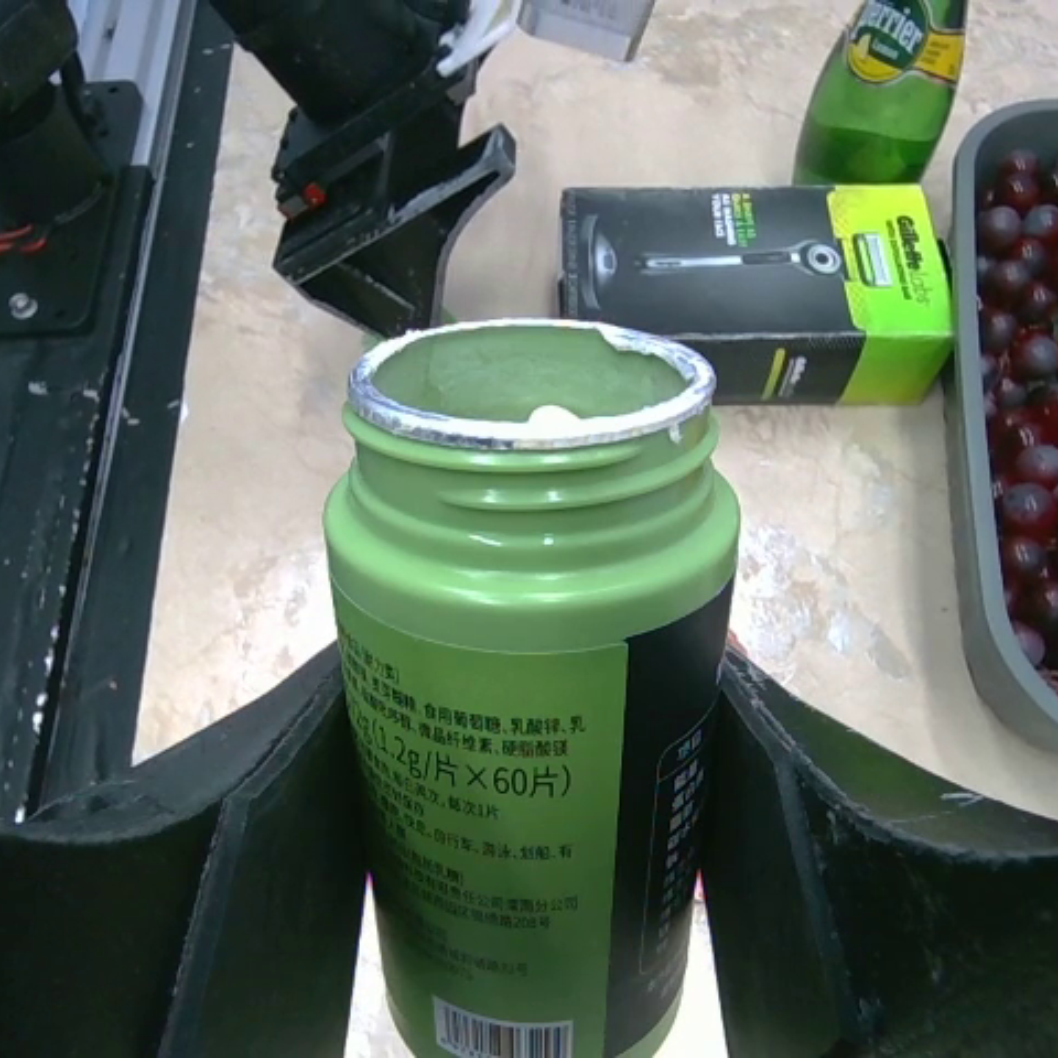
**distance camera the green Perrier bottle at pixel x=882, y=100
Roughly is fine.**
40 cm

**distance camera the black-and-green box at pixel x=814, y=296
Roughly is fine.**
40 cm

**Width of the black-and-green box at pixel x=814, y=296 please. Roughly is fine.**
11 cm

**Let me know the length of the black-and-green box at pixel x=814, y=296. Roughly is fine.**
18 cm

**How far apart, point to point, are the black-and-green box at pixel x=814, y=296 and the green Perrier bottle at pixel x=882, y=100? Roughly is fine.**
10 cm

